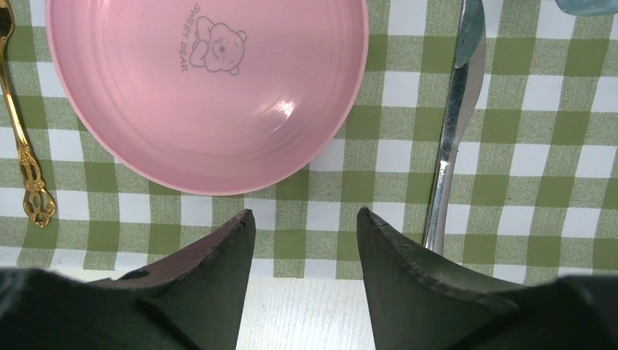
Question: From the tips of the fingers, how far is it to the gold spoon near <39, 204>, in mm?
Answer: approx. 235 mm

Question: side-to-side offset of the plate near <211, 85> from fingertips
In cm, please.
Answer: left 6.8 cm

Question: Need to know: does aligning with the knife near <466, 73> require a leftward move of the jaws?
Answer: nope

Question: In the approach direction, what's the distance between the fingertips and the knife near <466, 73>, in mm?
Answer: approx. 114 mm

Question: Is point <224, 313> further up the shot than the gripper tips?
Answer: nope

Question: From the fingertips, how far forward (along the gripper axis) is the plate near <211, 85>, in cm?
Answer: approx. 10.9 cm

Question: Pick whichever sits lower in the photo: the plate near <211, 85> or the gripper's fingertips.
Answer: the gripper's fingertips

